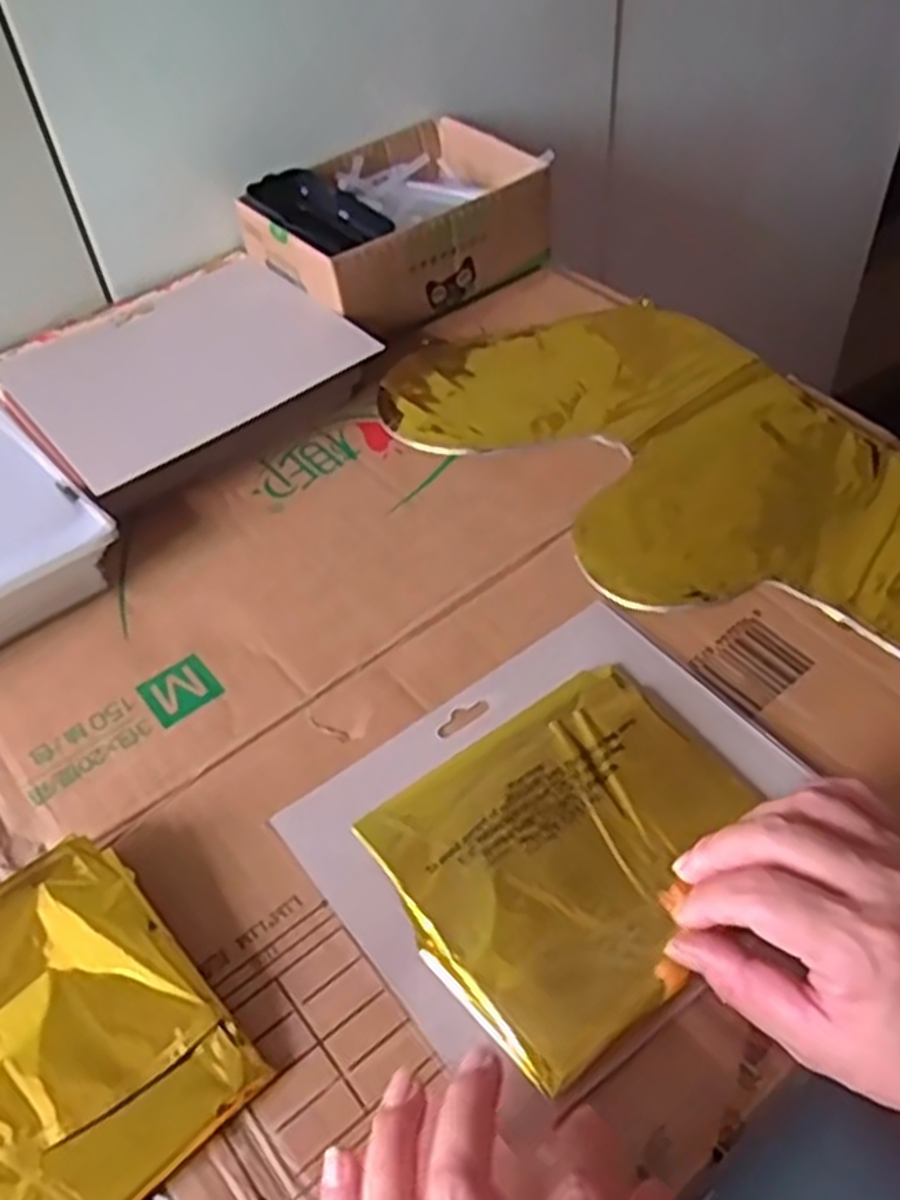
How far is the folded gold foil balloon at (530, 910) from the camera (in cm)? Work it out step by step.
Edges: (442, 984), (711, 748)
Real size ≈ 14.8 cm
Apparent size = √((711 - 442)² + (984 - 748)²) = 358 px
Focal length ≈ 960 px
Distance from the camera = focal length · real size / apparent size = 960 · 14.8 / 358 = 39.7 cm
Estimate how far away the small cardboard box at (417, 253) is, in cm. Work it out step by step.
Edges: (272, 269), (551, 153)
Real size ≈ 21.3 cm
Apparent size = √((551 - 272)² + (269 - 153)²) = 302 px
Distance from the camera = focal length · real size / apparent size = 960 · 21.3 / 302 = 67.7 cm
